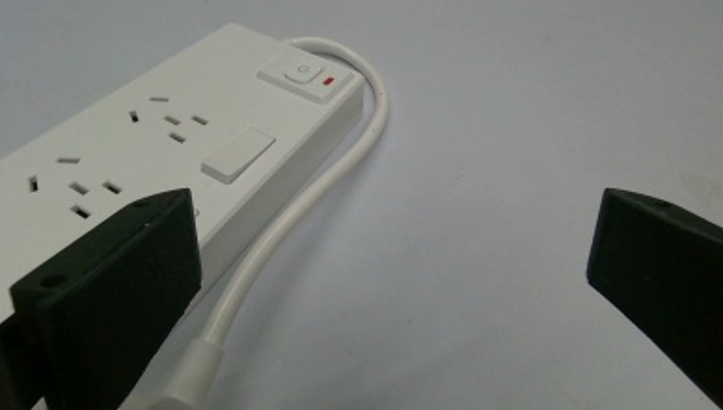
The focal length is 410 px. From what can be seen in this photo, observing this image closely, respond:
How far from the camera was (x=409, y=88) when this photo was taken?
0.234m

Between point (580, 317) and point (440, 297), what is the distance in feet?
0.180

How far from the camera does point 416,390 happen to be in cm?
13.5

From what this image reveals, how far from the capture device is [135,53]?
9.20 inches

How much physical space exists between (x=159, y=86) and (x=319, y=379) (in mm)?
142

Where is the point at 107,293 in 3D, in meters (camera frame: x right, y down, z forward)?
(-0.040, 0.014, 0.064)

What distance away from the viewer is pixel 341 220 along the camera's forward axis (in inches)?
6.85

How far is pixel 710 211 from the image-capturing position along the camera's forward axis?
0.194 m

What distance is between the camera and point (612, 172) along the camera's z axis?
0.675 feet

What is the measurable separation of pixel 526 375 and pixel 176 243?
0.123 m

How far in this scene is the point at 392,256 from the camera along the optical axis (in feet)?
0.542

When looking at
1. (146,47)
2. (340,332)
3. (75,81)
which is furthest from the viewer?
(146,47)

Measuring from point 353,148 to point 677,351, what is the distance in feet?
0.451

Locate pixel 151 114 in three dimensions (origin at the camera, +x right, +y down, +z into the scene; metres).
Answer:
(-0.087, -0.038, 0.169)

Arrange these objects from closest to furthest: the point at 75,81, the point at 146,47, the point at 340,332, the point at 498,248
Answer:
1. the point at 340,332
2. the point at 498,248
3. the point at 75,81
4. the point at 146,47

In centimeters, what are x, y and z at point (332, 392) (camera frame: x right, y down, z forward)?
(-0.9, 6.1, 13.3)

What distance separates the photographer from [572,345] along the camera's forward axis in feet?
0.486

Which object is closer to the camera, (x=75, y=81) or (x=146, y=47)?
(x=75, y=81)

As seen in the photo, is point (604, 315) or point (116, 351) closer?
point (116, 351)

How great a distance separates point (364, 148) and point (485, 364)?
0.336 feet

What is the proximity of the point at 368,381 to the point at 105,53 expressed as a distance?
0.230 metres

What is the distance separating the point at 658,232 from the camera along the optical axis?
2.99 inches

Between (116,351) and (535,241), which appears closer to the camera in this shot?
(116,351)
